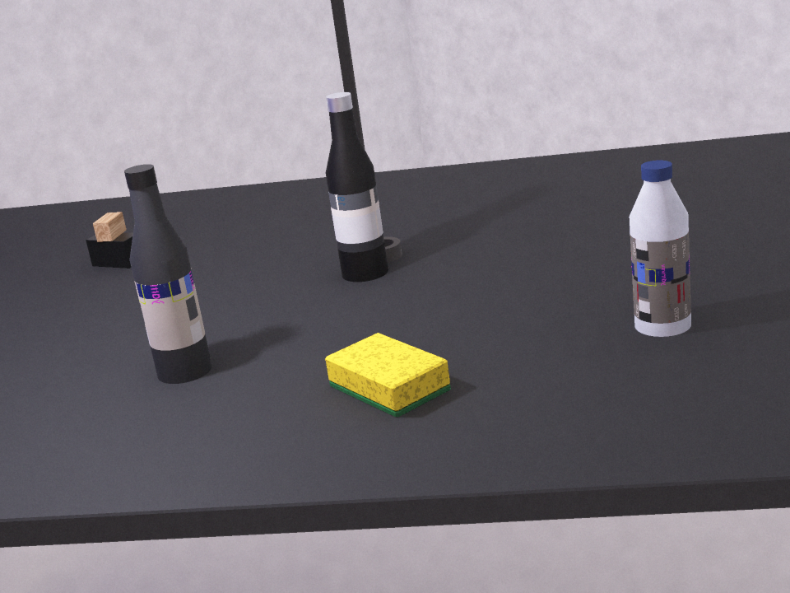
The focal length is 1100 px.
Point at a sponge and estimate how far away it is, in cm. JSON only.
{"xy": [388, 374], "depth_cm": 105.7}
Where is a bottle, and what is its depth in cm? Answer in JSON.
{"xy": [164, 285], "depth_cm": 113.4}
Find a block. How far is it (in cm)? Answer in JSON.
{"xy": [111, 251], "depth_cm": 154.4}
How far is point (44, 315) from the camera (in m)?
1.419
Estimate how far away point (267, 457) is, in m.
1.008
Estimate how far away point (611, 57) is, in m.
3.562
